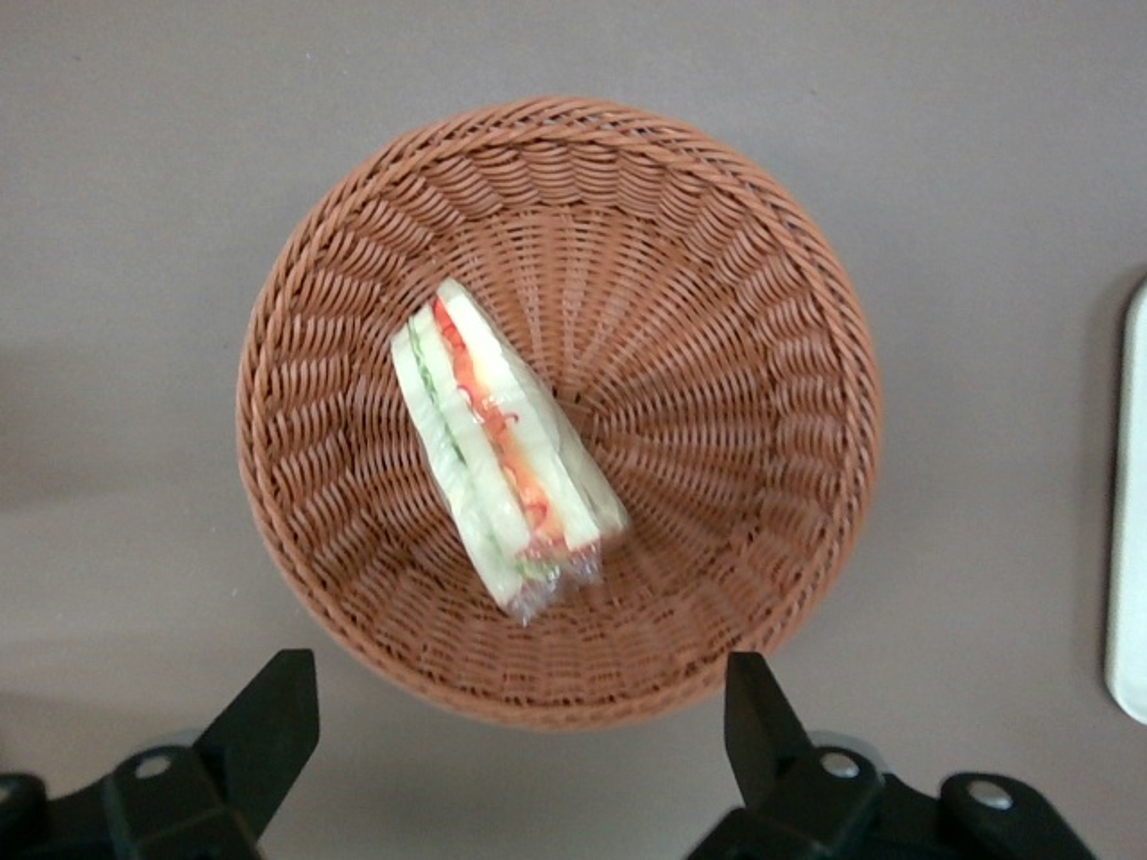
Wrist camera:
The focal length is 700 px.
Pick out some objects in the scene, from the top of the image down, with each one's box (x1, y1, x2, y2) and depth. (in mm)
1. brown wicker basket: [237, 99, 880, 729], 343 mm
2. wrapped sandwich: [391, 280, 627, 624], 252 mm

